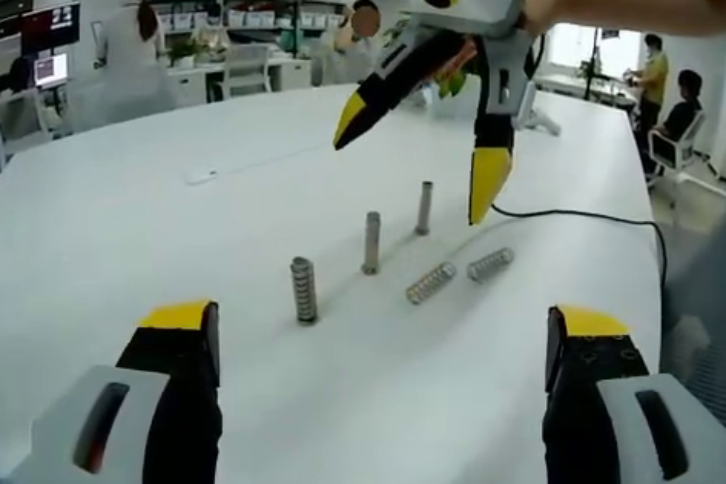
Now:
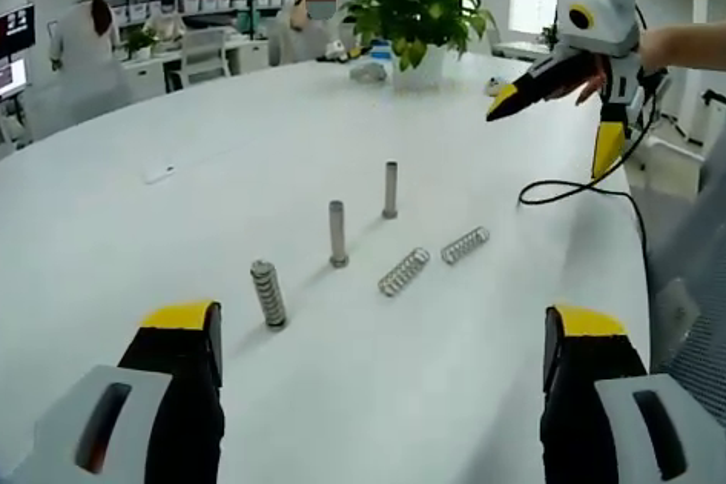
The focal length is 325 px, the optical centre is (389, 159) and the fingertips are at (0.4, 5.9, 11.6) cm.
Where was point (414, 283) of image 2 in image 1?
[439, 294]
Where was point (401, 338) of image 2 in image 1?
[423, 343]
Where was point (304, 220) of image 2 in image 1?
[340, 227]
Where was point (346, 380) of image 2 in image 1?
[368, 376]
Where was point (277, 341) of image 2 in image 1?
[307, 336]
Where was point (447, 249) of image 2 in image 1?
[473, 266]
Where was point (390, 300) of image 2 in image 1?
[416, 307]
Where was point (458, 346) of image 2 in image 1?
[475, 354]
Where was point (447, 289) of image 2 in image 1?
[470, 303]
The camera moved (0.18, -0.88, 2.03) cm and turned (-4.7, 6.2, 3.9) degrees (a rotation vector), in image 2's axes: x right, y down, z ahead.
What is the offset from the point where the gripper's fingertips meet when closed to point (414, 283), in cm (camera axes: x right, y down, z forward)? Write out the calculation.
Match in image 1: (439, 294)
Lens distortion: too large to triangulate
Depth: about 24.3 cm
Right of the camera: about 2.0 cm
Down from the camera: about 9.8 cm
From the fingertips = (right, down, depth) - fingertips = (2.0, 9.8, 24.3) - (0.4, 5.9, 11.6) = (1.6, 3.9, 12.7) cm
Between the fingers? no
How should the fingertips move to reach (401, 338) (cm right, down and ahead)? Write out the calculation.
Match in image 1: (423, 343)
Lens distortion: large, but it has little effect on this depth
With the camera's turn undone = (423, 343) rotated by (4.7, -6.2, -3.9) degrees = (398, 307)
Disparity in y = 307 - 338 = -31 px
Pixels from centre = 307 - 159 = 148 px
Depth = (focal length * move down - pixels from centre * move ahead) / disparity = (325 * (-0.88) - 148 * 2.03) / (-31) = (-286 - 300.44) / (-31) = -586.44 / (-31) = 18.9 cm
Right of the camera: about 0.8 cm
Down from the camera: about 11.7 cm
From the fingertips = (right, down, depth) - fingertips = (0.8, 11.7, 18.9) - (0.4, 5.9, 11.6) = (0.4, 5.8, 7.3) cm
Between the fingers? no
